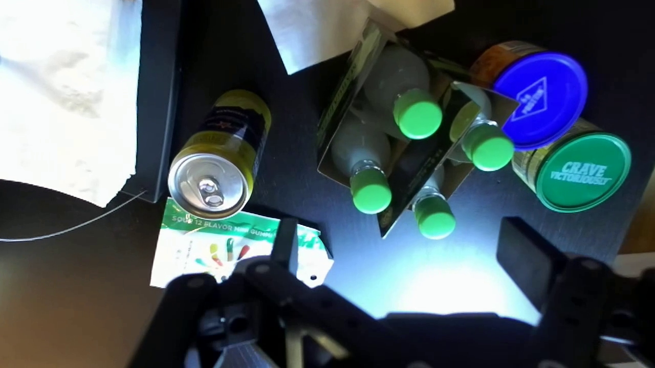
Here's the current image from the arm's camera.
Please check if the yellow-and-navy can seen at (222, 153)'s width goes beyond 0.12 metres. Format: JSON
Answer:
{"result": false}
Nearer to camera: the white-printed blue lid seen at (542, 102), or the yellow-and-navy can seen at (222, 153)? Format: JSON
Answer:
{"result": "yellow-and-navy can"}
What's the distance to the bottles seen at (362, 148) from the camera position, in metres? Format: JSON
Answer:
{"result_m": 0.281}
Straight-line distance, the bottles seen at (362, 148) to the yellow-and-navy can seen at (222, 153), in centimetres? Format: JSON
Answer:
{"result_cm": 10.1}
